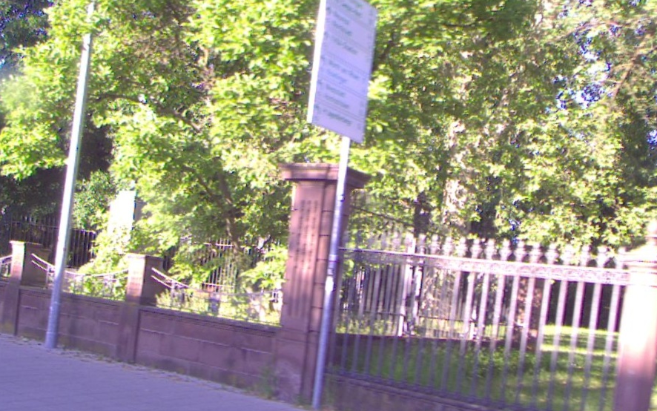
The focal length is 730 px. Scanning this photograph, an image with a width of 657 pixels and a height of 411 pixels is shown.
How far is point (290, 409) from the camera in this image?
8.15 metres

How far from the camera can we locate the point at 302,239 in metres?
8.86

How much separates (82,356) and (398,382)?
5.04 metres

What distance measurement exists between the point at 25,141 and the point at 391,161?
581cm

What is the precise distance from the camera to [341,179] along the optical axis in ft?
27.6

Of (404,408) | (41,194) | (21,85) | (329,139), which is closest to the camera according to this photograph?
(404,408)

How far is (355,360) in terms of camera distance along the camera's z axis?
8.49 metres

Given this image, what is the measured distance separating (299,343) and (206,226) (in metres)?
5.80

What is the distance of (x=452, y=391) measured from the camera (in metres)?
8.39

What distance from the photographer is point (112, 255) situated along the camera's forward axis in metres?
14.6

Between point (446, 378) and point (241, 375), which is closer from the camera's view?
point (446, 378)

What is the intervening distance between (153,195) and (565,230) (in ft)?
40.5

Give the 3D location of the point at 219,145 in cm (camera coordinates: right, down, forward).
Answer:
(-149, -76, 1019)

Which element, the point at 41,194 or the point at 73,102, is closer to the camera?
the point at 73,102

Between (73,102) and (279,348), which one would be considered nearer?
(279,348)

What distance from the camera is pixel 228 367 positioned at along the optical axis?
368 inches

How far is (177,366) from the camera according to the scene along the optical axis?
9875mm

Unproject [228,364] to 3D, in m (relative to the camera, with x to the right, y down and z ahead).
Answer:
(-1.30, 1.99, 9.36)

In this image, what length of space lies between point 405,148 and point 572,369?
8893 millimetres

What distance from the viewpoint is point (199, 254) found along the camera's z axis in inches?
670

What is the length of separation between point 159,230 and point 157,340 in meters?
5.37

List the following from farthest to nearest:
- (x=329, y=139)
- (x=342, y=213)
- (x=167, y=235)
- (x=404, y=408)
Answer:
1. (x=167, y=235)
2. (x=329, y=139)
3. (x=342, y=213)
4. (x=404, y=408)

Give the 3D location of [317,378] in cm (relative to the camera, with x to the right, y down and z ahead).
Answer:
(-13, 196, 843)
